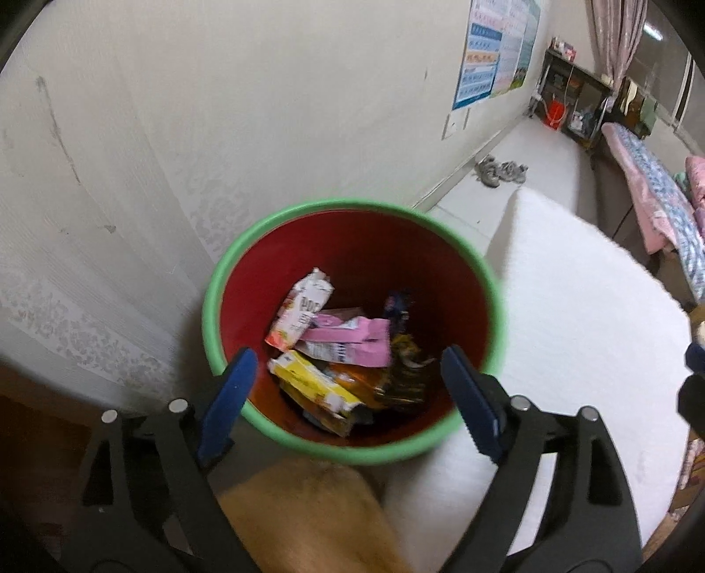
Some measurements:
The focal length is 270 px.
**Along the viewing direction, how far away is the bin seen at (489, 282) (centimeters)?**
20.7

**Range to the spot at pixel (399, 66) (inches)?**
14.4

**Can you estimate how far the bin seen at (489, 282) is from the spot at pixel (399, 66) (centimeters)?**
41.0

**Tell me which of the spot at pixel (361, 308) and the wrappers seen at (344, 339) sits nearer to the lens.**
wrappers seen at (344, 339)

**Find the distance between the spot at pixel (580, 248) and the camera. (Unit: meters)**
0.282

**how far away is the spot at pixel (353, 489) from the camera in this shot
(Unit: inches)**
6.3

